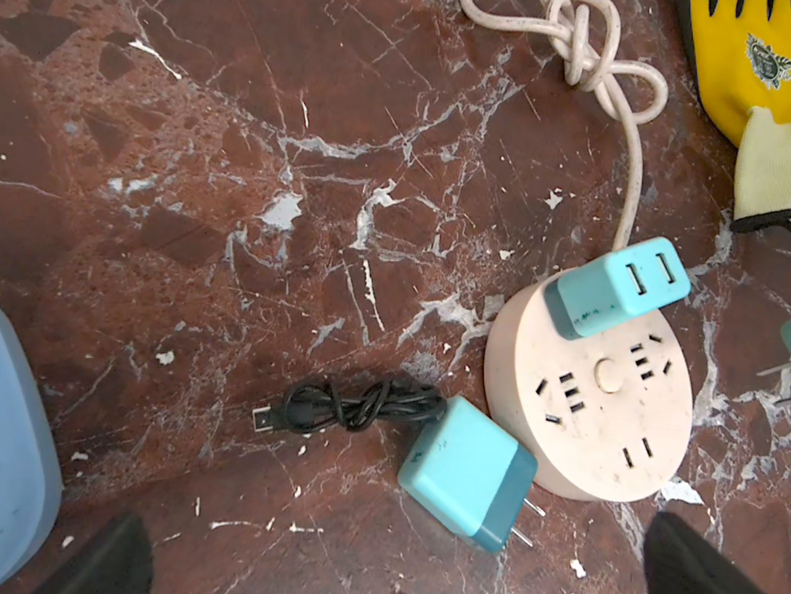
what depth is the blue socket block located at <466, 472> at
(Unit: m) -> 0.216
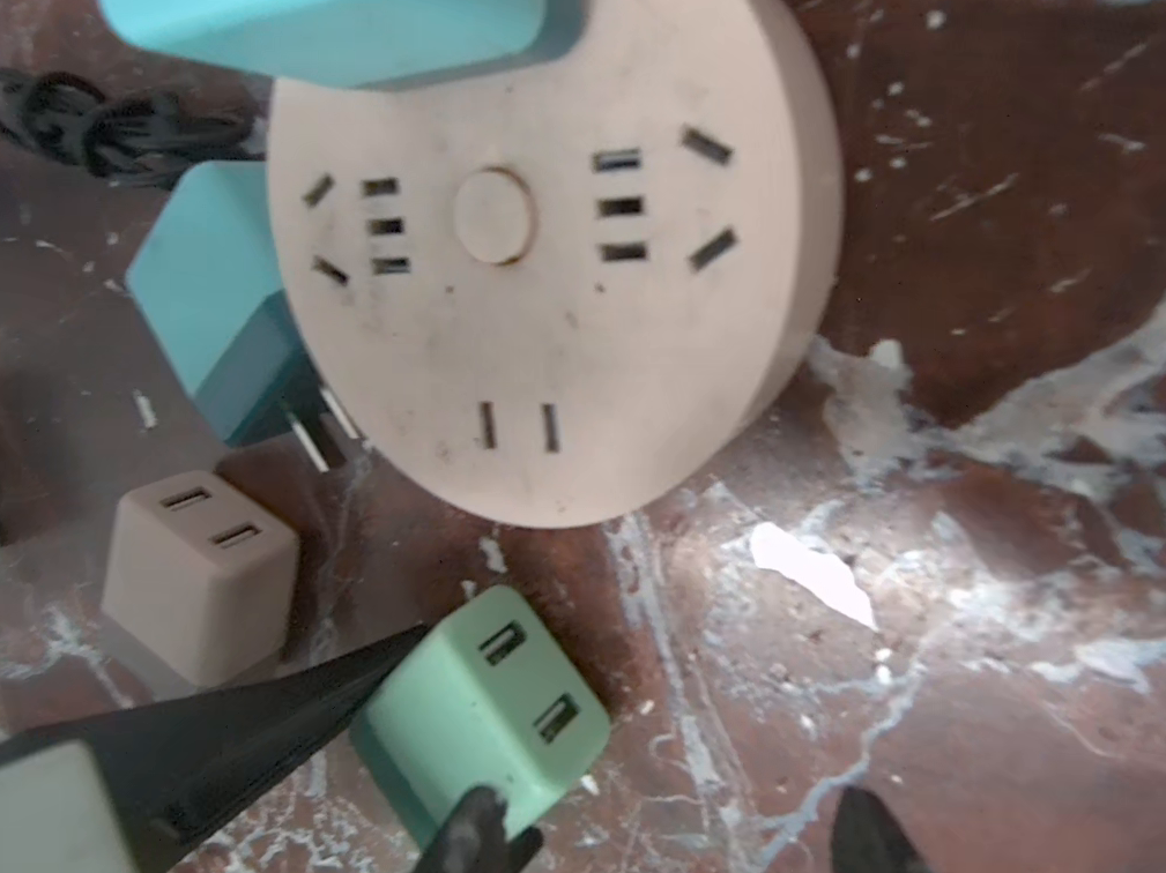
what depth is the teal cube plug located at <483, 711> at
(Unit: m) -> 0.156
